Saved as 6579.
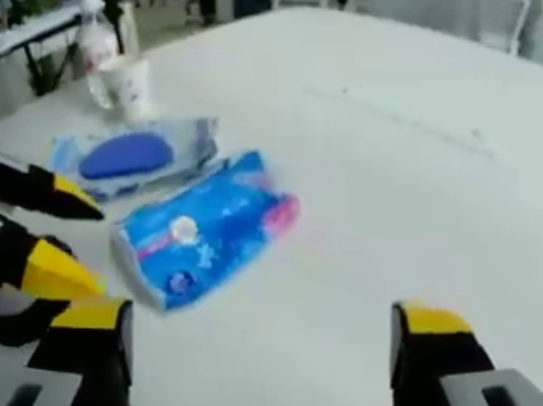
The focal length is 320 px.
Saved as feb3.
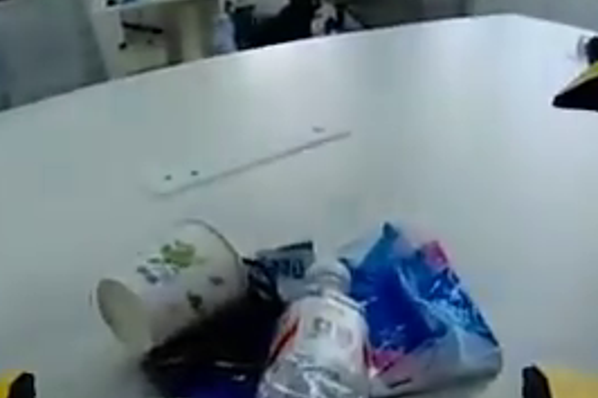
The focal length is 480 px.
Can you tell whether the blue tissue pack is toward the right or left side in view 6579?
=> left
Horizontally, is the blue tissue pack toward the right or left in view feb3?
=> right
